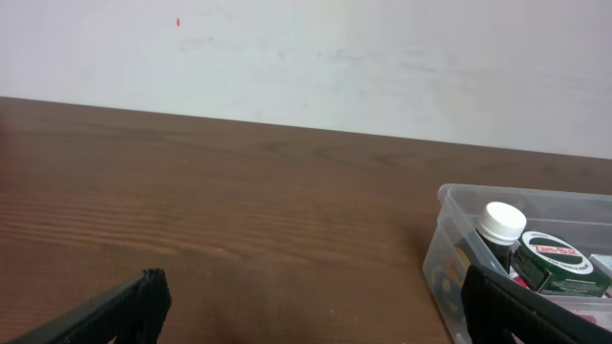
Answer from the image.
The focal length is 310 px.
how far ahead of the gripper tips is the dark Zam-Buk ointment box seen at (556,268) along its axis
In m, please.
0.125 meters.

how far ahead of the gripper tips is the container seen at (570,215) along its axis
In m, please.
0.197 meters.

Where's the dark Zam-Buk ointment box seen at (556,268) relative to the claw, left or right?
Right.

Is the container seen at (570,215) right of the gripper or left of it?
Right.

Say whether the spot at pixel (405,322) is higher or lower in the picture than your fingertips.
Lower.

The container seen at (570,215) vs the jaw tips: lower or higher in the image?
Higher.

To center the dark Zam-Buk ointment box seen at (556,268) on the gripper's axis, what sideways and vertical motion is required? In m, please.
Right by 0.208 meters and down by 0.113 meters.

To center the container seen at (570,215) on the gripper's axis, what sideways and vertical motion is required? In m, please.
Right by 0.273 meters and down by 0.108 meters.

